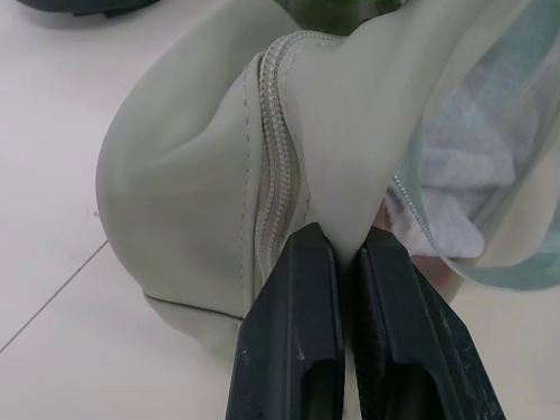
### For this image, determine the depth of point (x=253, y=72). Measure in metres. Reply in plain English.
Point (x=253, y=72) appears at a camera distance of 0.102 m.

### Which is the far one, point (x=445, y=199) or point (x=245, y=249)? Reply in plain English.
Comparing point (x=245, y=249) and point (x=445, y=199), the more distant object is point (x=445, y=199).

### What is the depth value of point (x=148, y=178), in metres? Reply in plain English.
The depth of point (x=148, y=178) is 0.112 m.

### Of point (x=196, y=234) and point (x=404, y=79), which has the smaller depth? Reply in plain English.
Of point (x=196, y=234) and point (x=404, y=79), the camera is closer to point (x=404, y=79).

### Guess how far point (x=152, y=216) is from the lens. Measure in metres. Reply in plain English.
The camera sees point (x=152, y=216) at a depth of 0.118 m.

